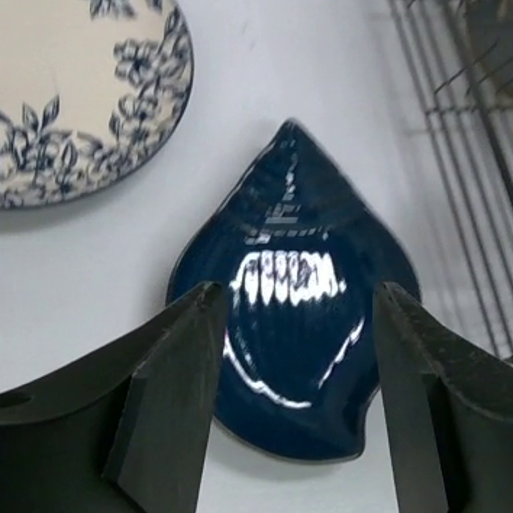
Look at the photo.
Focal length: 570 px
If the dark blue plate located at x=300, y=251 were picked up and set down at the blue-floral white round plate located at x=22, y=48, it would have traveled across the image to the left.
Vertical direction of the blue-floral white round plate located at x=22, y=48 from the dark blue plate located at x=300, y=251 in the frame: up
